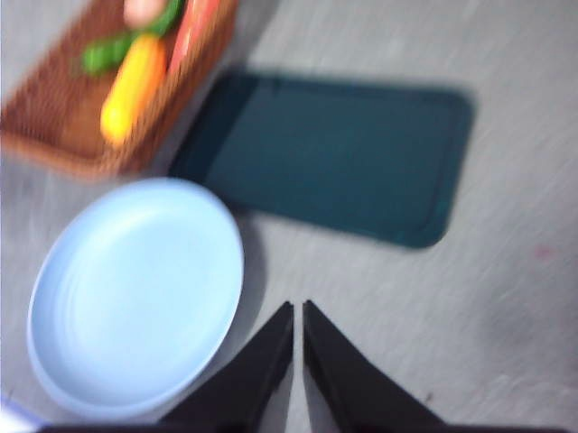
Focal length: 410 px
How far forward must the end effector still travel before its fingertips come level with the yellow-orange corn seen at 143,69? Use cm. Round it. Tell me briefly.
About 36cm along the axis.

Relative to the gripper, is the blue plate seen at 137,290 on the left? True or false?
True

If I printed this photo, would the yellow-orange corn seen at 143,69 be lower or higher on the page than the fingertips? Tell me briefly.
The yellow-orange corn seen at 143,69 is higher in the photo.

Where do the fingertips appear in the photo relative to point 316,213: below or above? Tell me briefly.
The fingertips appear below point 316,213 in the photo.

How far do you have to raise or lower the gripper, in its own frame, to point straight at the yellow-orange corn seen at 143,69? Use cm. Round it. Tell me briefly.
A correction of 6cm up.

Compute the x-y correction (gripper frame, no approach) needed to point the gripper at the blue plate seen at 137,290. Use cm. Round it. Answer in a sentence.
Shift 14cm left and 12cm down.

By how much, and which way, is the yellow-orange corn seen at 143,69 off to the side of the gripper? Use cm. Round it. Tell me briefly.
About 16cm left, I think.

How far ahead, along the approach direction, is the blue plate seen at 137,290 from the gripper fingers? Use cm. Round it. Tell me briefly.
Around 21cm forward.

